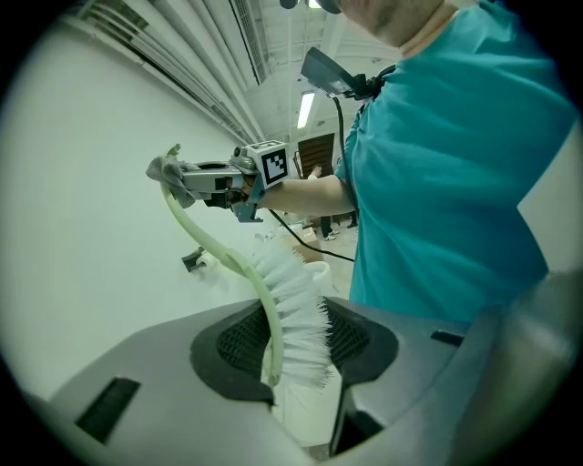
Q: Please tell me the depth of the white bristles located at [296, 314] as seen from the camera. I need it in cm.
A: The depth is 9.8 centimetres.
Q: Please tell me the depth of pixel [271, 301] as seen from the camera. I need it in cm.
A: The depth is 9.7 centimetres.
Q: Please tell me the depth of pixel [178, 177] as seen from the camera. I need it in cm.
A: The depth is 15.0 centimetres.
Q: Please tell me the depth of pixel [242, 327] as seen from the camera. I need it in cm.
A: The depth is 7.7 centimetres.
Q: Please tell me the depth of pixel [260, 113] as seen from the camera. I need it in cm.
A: The depth is 215.6 centimetres.
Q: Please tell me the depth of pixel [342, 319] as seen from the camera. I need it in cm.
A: The depth is 8.2 centimetres.
